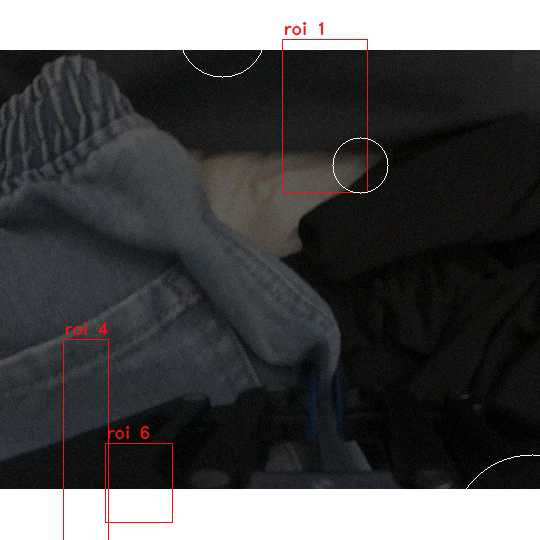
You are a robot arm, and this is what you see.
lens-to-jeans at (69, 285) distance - 13.1 cm
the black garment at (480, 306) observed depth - 14.8 cm
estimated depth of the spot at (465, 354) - 14.3 cm
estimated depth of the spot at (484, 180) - 14.6 cm
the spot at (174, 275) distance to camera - 13.7 cm
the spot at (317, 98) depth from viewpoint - 14.8 cm
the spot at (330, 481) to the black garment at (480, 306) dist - 12.5 cm
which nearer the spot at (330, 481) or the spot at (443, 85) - the spot at (330, 481)
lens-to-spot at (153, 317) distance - 13.7 cm
